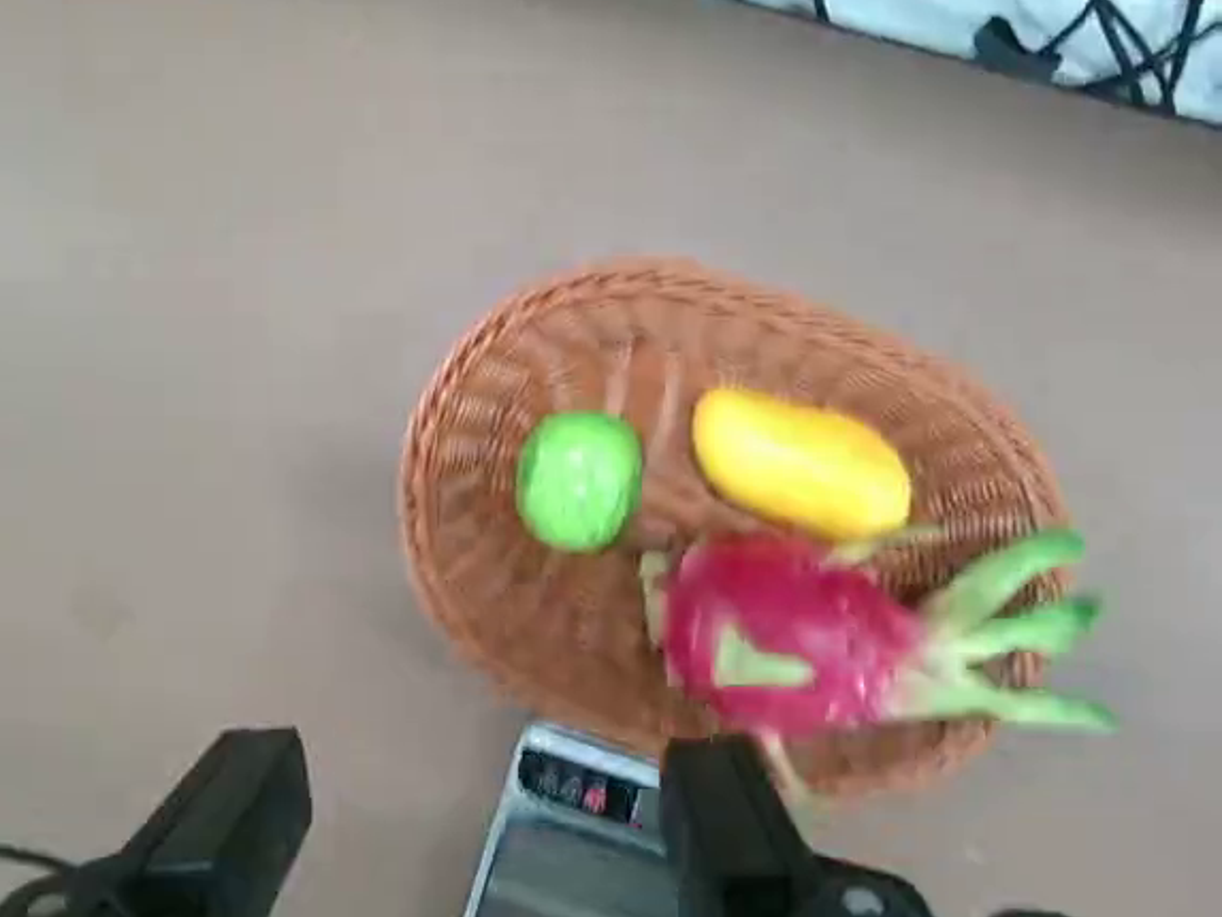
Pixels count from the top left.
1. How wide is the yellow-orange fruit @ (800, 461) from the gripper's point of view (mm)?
About 61 mm.
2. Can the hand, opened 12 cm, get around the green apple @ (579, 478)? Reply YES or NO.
YES.
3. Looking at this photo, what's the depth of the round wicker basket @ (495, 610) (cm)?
About 46.2 cm.
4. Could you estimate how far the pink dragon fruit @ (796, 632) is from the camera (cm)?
About 36.7 cm.
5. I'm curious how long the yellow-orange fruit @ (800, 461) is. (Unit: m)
About 0.115 m.
